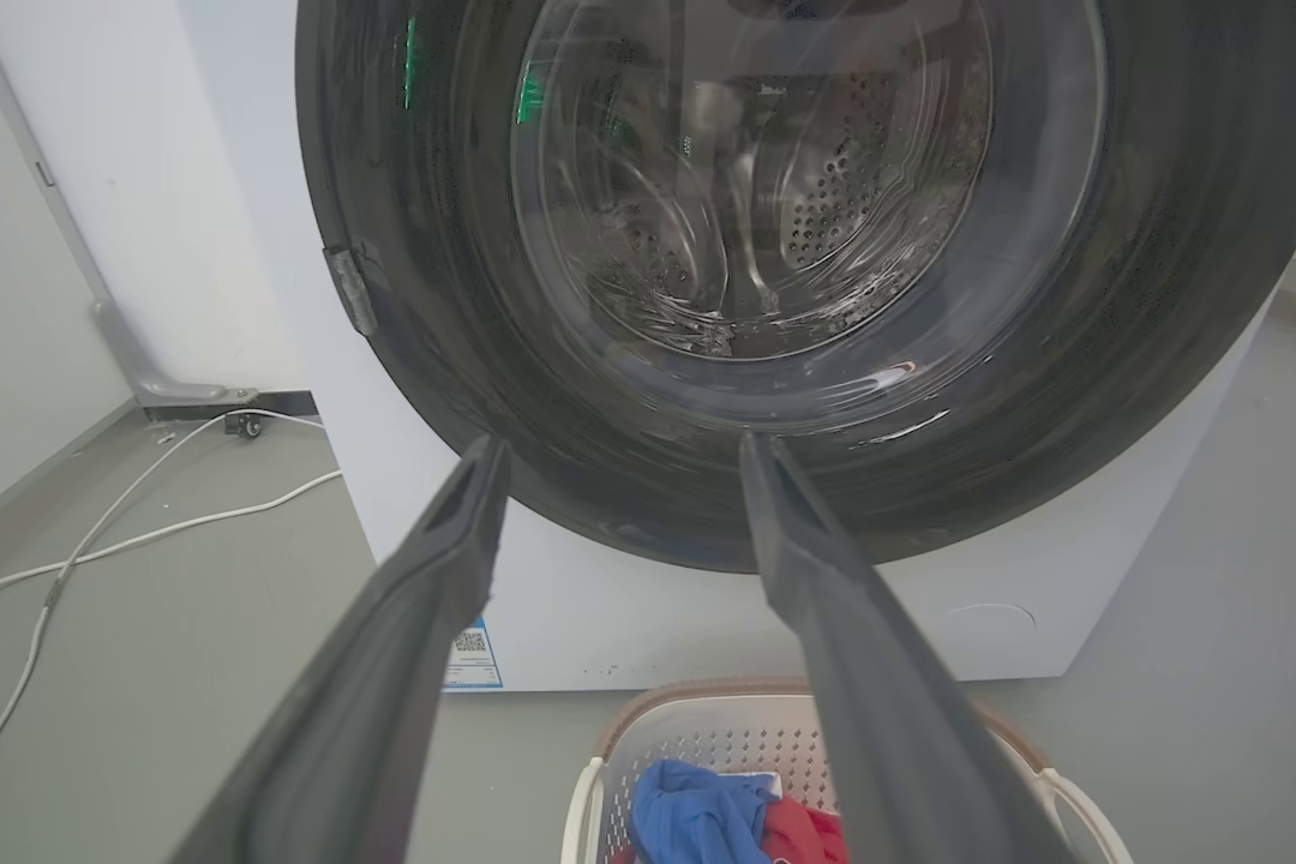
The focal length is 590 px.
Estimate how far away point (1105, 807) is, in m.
0.472
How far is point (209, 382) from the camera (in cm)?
106.1
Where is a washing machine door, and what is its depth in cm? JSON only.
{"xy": [1132, 301], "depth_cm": 30.5}
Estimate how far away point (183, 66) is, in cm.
77.1
